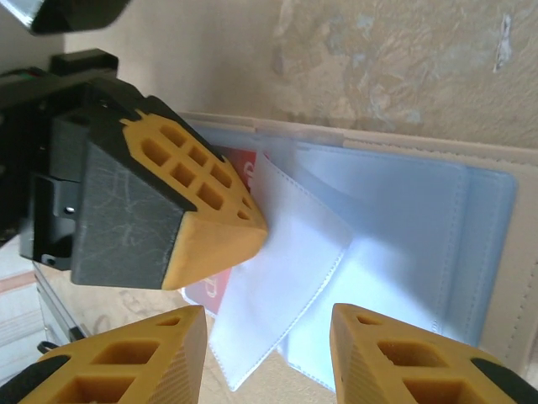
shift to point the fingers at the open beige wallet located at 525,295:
right by 0.066 m, then up by 0.012 m
